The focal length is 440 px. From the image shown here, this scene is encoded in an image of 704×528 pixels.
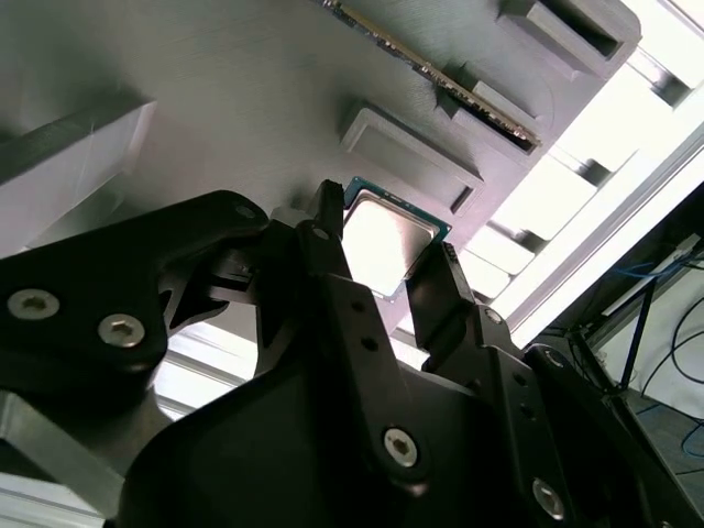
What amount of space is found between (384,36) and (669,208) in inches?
6.08

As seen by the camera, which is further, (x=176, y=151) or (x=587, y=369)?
(x=587, y=369)

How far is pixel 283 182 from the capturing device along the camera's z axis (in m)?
0.182

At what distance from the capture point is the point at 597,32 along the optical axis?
0.133m

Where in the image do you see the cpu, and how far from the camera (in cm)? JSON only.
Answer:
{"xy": [385, 243], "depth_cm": 14.7}

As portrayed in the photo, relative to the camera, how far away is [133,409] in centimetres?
6.6

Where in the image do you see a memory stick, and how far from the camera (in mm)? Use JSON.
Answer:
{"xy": [437, 75], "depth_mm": 136}

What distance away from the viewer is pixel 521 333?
0.771ft

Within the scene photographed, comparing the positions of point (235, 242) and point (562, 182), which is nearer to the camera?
point (235, 242)

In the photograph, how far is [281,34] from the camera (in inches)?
6.00

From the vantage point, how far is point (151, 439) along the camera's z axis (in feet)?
0.208

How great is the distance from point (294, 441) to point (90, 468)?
2.8cm

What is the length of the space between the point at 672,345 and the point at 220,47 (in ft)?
4.697

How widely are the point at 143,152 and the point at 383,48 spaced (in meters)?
0.103

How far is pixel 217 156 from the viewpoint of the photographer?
0.176 m

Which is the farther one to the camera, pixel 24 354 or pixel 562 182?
pixel 562 182

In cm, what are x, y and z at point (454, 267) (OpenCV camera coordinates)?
(3.3, 0.2, 14.0)

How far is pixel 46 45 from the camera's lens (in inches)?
6.11

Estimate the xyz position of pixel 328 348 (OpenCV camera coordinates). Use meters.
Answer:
(-0.004, 0.016, 0.079)
